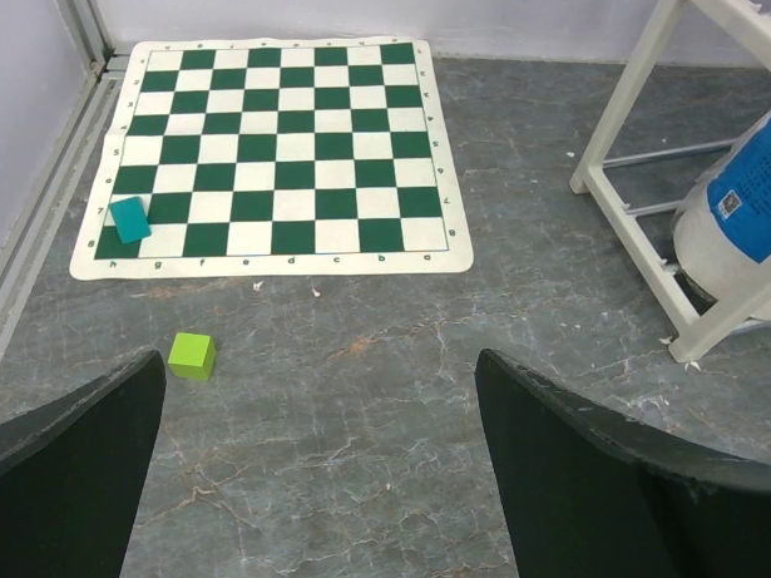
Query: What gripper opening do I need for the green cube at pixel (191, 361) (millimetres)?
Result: approx. 30 mm
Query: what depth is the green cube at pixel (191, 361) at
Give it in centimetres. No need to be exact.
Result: approx. 37 cm
